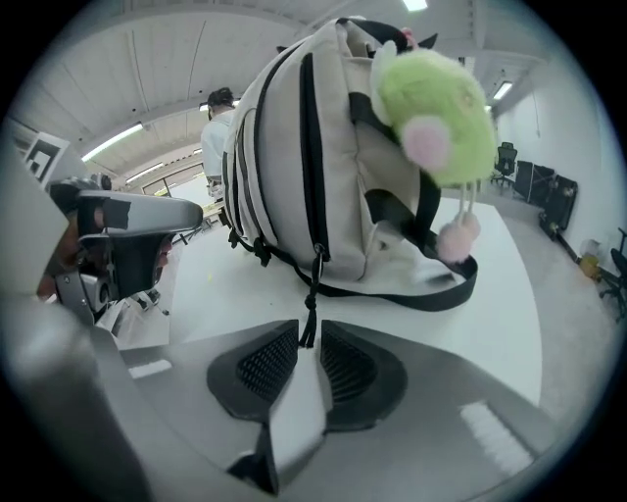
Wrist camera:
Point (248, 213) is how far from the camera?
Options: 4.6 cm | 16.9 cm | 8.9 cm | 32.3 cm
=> 16.9 cm
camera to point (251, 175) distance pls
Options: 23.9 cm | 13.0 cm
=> 13.0 cm
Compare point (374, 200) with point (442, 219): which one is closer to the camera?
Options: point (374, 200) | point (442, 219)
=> point (374, 200)
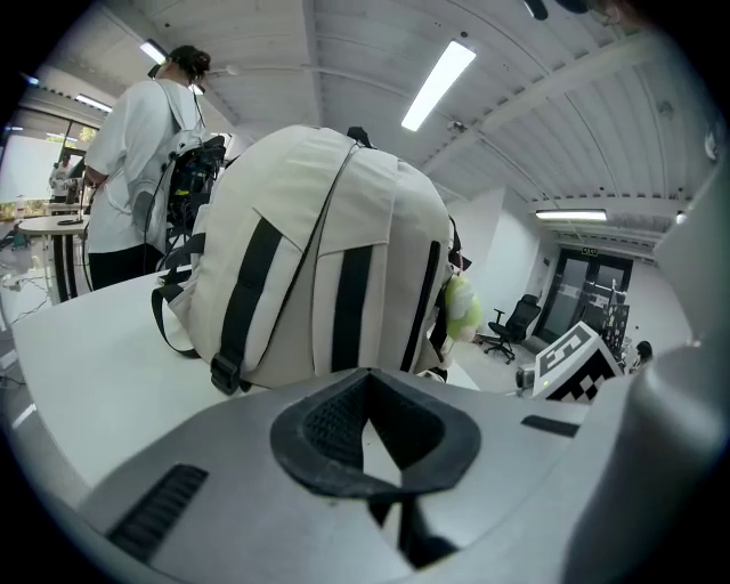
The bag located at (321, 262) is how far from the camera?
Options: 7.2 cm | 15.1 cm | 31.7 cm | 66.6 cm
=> 15.1 cm
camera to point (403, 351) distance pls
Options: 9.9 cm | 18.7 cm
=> 18.7 cm
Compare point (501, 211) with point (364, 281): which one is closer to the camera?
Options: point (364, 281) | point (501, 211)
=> point (364, 281)
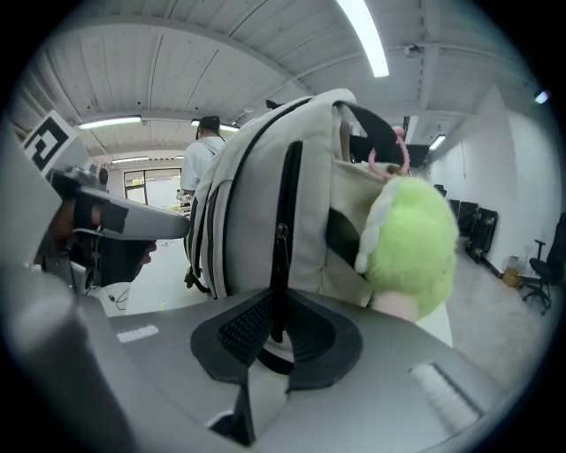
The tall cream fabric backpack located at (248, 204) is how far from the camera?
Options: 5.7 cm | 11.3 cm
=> 11.3 cm
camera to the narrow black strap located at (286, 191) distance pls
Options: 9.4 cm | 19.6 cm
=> 9.4 cm
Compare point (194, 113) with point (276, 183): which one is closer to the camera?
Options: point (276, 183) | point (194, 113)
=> point (276, 183)
